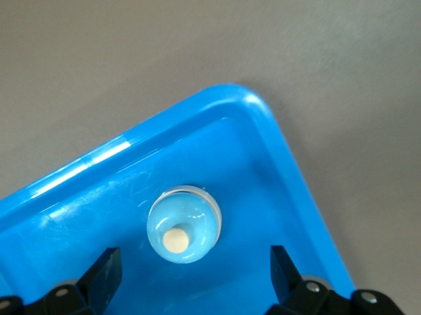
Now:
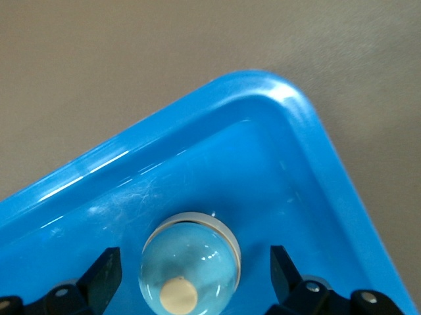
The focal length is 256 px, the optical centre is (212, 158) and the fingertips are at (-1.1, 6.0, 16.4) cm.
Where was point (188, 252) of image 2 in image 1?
[183, 212]
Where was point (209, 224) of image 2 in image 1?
[198, 194]
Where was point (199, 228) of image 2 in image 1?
[191, 196]
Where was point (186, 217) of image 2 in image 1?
[181, 188]
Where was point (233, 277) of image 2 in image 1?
[214, 232]
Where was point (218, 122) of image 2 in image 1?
[205, 120]
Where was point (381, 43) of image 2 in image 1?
[326, 63]
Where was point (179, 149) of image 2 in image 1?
[175, 139]
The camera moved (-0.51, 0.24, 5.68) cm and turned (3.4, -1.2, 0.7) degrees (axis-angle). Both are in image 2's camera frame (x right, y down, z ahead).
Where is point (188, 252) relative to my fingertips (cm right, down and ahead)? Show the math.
In image 1: (183, 212)
Lens distortion: small
Corrected for the turn = (183, 212) rotated by (-3.4, 1.2, -0.7) degrees = (189, 228)
Parallax in y = 228 - 252 = -24 px
Pixels from centre = 228 - 158 = 70 px
Depth = (focal length * move down - pixels from centre * move ahead) / parallax = (256 * 0.24 - 70 * 5.68) / (-24) = (61.44 - 397.6) / (-24) = -336.16 / (-24) = 14.0 cm
Right of the camera = (x - centre x) * depth / focal length = (188 - 212) * 14.0 / 256 = -1.3 cm
Down from the camera = (y - centre y) * depth / focal length = (252 - 158) * 14.0 / 256 = 5.1 cm
From the fingertips = (right, down, depth) - fingertips = (-1.3, 5.1, 14.0) - (-1.1, 6.0, 16.4) = (-0.2, -0.9, -2.4) cm
If I closed now, would that point be between the fingertips? maybe
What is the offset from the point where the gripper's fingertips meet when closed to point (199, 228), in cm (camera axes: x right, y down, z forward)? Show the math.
In image 1: (191, 196)
Lens distortion: small
Corrected for the turn = (191, 196) rotated by (-3.4, 1.2, -0.7) degrees = (197, 212)
Parallax in y = 212 - 228 = -16 px
Pixels from centre = 212 - 158 = 54 px
Depth = (focal length * move down - pixels from centre * move ahead) / parallax = (256 * 0.24 - 54 * 5.68) / (-16) = (61.44 - 306.72) / (-16) = -245.28 / (-16) = 15.3 cm
Right of the camera = (x - centre x) * depth / focal length = (199 - 212) * 15.3 / 256 = -0.8 cm
Down from the camera = (y - centre y) * depth / focal length = (228 - 158) * 15.3 / 256 = 4.2 cm
From the fingertips = (right, down, depth) - fingertips = (-0.8, 4.2, 15.3) - (-1.1, 6.0, 16.4) = (0.3, -1.8, -1.1) cm
If I closed now, would that point be between the fingertips? no
